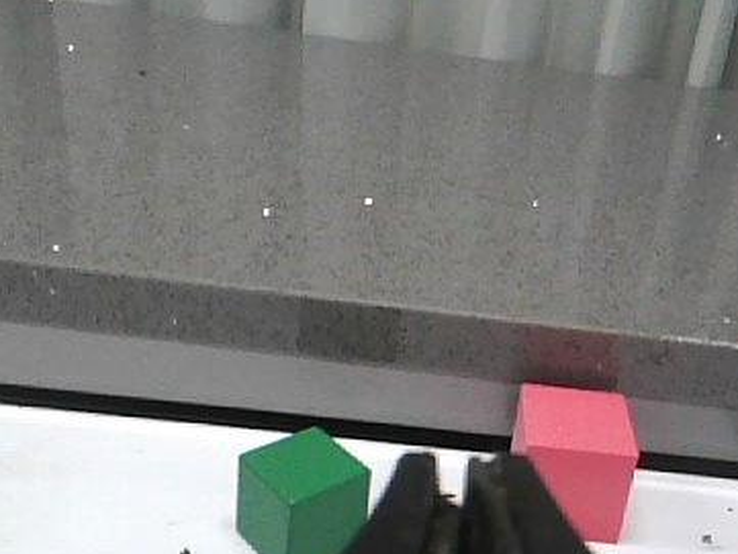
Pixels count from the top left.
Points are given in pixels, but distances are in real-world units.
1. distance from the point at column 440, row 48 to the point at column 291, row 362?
~65.2 cm
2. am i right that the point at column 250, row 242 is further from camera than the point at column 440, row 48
no
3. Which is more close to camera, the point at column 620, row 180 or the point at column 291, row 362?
the point at column 291, row 362
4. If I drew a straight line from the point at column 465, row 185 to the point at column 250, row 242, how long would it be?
~19.5 cm
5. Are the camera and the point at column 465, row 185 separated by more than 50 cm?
yes
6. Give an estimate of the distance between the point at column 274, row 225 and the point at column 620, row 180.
~29.9 cm
